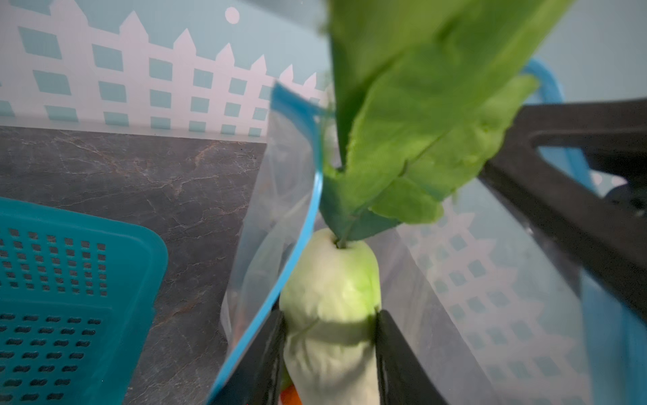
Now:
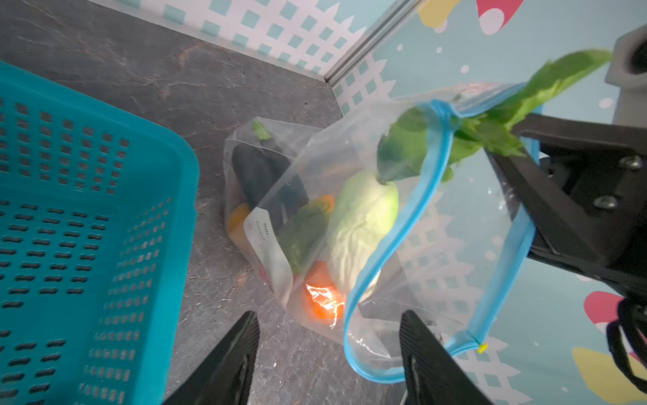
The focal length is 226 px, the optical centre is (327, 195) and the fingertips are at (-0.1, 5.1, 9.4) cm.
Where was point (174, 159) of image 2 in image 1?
[144, 252]
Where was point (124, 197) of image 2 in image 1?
[115, 297]
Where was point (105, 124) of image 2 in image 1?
[80, 232]
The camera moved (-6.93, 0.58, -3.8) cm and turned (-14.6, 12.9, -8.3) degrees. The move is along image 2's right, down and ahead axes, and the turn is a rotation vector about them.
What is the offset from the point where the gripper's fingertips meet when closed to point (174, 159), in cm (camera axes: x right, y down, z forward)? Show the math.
Same point in image 1: (144, 252)
Lens distortion: small
With the camera's turn undone = (144, 252) rotated by (14.6, -12.9, 8.3) degrees = (40, 163)
Parallax in x = 40 - 174 = -134 px
Pixels from centre = 40 - 327 = -287 px
Depth = (focal length * move right - pixels from centre * move ahead) / parallax = (226 * (-6.93) - (-287) * (-3.8)) / (-134) = (-1566.18 - 1090.6) / (-134) = -2656.78 / (-134) = 19.8 cm
Right of the camera ~ -13.5 cm
Down from the camera ~ -3.0 cm
From the fingertips = (right, down, depth) - fingertips = (-13.5, -3.0, 19.8) - (-0.1, 5.1, 9.4) = (-13.4, -8.1, 10.4) cm
Between the fingers? no
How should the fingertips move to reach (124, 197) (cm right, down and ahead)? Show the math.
Same point in image 1: (115, 297)
Lens distortion: small
With the camera's turn undone = (115, 297) rotated by (14.6, -12.9, 8.3) degrees = (3, 212)
Parallax in x = 3 - 124 = -121 px
Pixels from centre = 3 - 327 = -324 px
Depth = (focal length * move right - pixels from centre * move ahead) / parallax = (226 * (-6.93) - (-324) * (-3.8)) / (-121) = (-1566.18 - 1231.2) / (-121) = -2797.38 / (-121) = 23.1 cm
Right of the camera = (x - centre x) * depth / focal length = (124 - 327) * 23.1 / 226 = -20.7 cm
Down from the camera = (y - centre y) * depth / focal length = (197 - 195) * 23.1 / 226 = 0.2 cm
From the fingertips = (right, down, depth) - fingertips = (-20.7, 0.2, 23.1) - (-0.1, 5.1, 9.4) = (-20.6, -4.9, 13.7) cm
Between the fingers? no
